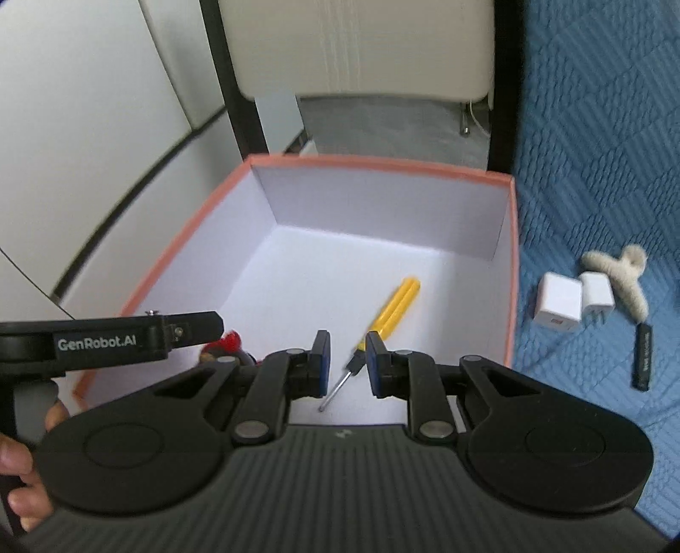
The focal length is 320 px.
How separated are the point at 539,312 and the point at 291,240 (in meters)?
0.320

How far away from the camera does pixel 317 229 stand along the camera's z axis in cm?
42.7

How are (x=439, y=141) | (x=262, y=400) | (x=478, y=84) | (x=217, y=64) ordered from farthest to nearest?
(x=439, y=141) → (x=217, y=64) → (x=478, y=84) → (x=262, y=400)

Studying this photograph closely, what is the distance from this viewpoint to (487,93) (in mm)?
234

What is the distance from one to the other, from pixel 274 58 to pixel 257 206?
193mm

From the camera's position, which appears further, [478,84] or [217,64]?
[217,64]

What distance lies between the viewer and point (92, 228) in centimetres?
33.4

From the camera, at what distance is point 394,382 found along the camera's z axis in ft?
0.318

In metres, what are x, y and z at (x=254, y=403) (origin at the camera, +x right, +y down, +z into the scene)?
(-0.021, 0.032, 0.066)

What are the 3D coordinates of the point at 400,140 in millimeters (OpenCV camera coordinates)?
(244, -547, 1306)

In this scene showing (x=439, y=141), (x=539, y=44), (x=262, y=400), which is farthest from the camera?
(x=439, y=141)

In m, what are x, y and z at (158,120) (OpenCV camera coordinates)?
(-0.294, -0.227, 0.398)

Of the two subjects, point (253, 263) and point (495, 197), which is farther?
point (253, 263)

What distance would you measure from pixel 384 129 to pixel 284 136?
0.787 metres

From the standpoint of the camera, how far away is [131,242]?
40.1 cm

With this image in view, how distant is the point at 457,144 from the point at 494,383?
1.337 m

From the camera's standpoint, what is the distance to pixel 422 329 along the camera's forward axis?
310mm

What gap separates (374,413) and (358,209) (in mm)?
228

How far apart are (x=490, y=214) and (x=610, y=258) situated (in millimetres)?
165

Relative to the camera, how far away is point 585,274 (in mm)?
281

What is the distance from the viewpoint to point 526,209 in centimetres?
29.2

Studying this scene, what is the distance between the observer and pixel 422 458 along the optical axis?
0.048 m
